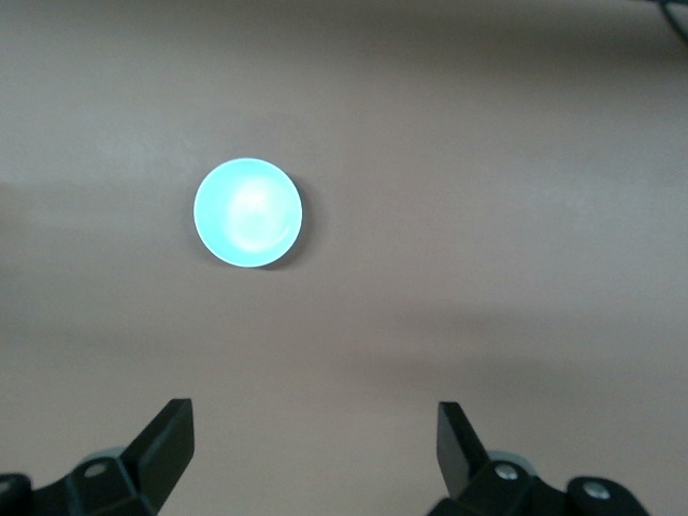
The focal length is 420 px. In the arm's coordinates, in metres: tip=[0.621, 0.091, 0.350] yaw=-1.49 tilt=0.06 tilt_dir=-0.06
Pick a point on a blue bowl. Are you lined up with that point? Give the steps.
Blue bowl: pixel (247, 206)
Spot straight below the gripper: (332, 293)
Offset right in the image ~ -0.101 m
Offset up in the image ~ 0.106 m
Image right, in the arm's axes = (cos(yaw), sin(yaw)) = (cos(-1.49), sin(-1.49)) = (0.081, -0.997)
Image up, in the arm's axes = (-sin(yaw), cos(yaw)) = (0.997, 0.081)
Move = offset right * image right + offset up * image up = -0.101 * (0.081, -0.997) + 0.106 * (0.997, 0.081) = (0.098, 0.109) m
Target = tip + move = (0.621, 0.091) + (0.098, 0.109) = (0.719, 0.200) m
Length of the move = sqrt(0.098**2 + 0.109**2) = 0.147 m
Lined up (within 0.02 m)? 0.147 >= 0.02, so no
